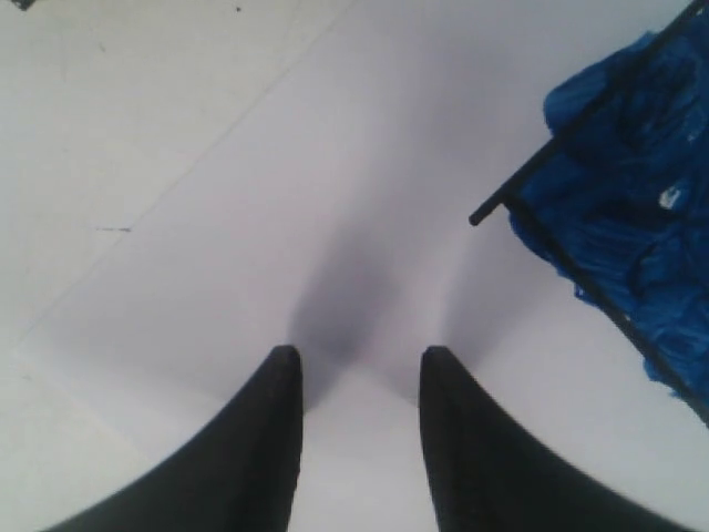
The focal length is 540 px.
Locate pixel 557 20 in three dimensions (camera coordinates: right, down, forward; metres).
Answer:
(0.042, -0.046, 0.114)

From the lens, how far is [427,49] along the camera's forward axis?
113 millimetres

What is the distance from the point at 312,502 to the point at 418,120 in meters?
0.087

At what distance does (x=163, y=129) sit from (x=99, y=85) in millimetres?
15

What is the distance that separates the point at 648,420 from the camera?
0.413 feet

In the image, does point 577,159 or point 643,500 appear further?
point 643,500

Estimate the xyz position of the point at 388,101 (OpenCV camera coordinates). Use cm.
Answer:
(0.7, -2.9, 11.3)

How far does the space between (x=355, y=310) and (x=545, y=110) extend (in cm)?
5.9

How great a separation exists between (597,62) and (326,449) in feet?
0.333

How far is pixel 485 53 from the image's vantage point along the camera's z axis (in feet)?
0.372

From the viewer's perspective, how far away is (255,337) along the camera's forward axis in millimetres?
118

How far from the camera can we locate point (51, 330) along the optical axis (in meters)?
0.114

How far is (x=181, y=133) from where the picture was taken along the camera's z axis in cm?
11.1

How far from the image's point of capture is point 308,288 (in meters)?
0.117

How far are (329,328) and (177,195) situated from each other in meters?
0.042

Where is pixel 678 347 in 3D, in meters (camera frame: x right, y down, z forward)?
(0.072, 0.024, 0.122)

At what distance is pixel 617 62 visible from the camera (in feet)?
0.360

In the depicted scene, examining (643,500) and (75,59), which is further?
(643,500)

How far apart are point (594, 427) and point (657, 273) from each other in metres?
0.038

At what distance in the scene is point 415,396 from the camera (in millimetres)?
122
